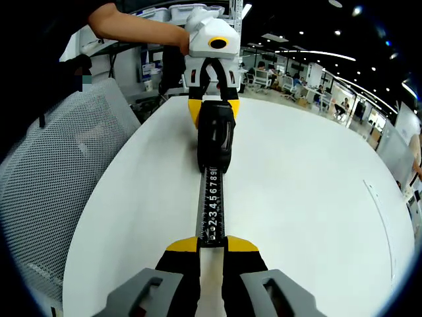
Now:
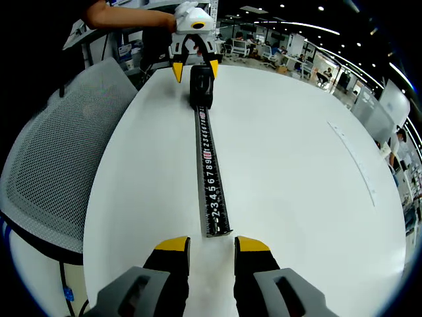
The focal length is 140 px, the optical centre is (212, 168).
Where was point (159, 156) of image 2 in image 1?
[138, 249]
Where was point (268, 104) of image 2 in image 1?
[301, 164]
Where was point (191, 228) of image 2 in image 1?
out of view
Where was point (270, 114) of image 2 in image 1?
[305, 183]
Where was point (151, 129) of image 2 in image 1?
[136, 198]
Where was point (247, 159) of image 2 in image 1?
hidden
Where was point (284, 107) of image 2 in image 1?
[320, 167]
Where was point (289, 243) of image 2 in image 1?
out of view
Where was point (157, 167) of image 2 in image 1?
[134, 266]
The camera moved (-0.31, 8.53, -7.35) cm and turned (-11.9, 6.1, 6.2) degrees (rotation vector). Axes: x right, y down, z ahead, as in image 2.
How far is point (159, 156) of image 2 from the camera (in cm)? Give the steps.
In image 1: (138, 249)
Lens distortion: too large to triangulate
Depth by eye: about 19.1 cm
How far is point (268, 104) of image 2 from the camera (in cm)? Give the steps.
In image 1: (301, 164)
Lens distortion: too large to triangulate
Depth by eye: about 29.0 cm
